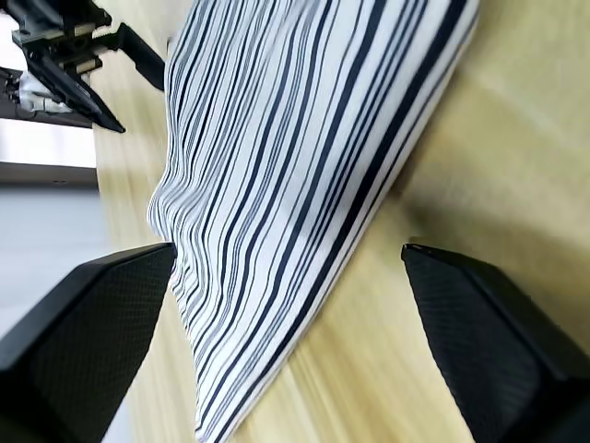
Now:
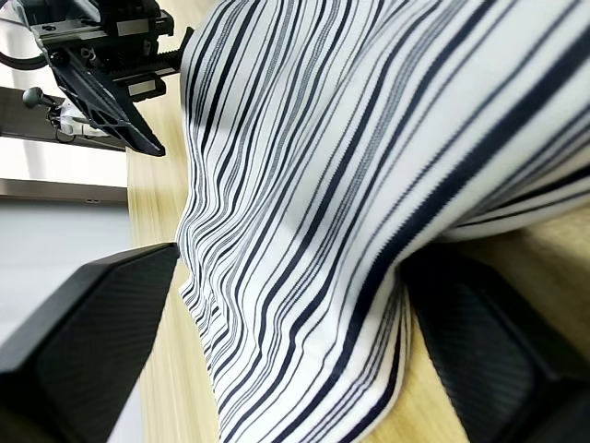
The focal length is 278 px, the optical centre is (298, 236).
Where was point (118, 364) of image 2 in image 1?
on the gripper
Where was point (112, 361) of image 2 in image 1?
on the gripper
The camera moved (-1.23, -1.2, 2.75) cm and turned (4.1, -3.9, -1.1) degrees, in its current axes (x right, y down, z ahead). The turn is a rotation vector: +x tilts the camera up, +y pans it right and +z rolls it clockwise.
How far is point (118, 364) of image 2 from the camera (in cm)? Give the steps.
In image 1: it moves with the camera, so can't triangulate
Depth by eye ≈ 6.7 cm
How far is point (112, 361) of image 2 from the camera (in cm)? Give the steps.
In image 1: it moves with the camera, so can't triangulate
Depth by eye ≈ 6.4 cm
